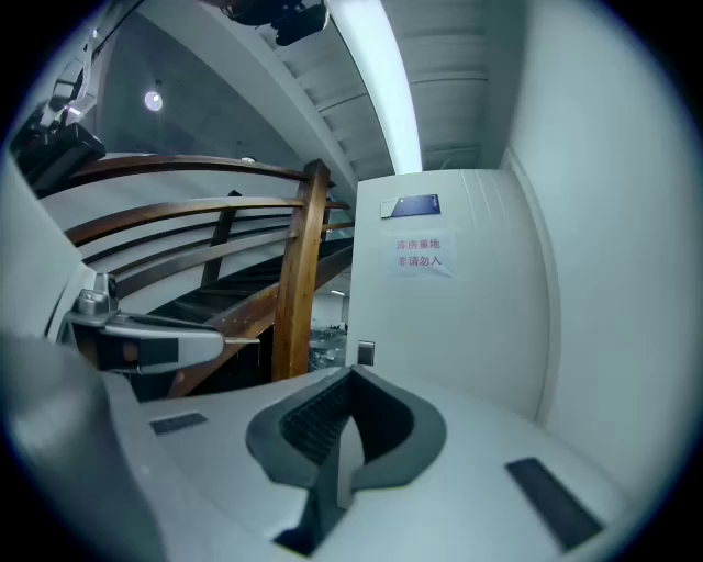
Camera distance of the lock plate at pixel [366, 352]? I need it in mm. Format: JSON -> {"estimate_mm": 655}
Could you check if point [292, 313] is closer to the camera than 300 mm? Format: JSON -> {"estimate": false}
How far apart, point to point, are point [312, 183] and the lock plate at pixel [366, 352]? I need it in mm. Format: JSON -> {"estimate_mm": 1033}
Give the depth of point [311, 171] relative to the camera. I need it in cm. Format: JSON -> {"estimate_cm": 101.1}
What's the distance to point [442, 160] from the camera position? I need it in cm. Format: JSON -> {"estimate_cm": 112.7}
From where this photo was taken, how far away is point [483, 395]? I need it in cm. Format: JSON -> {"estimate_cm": 45.5}
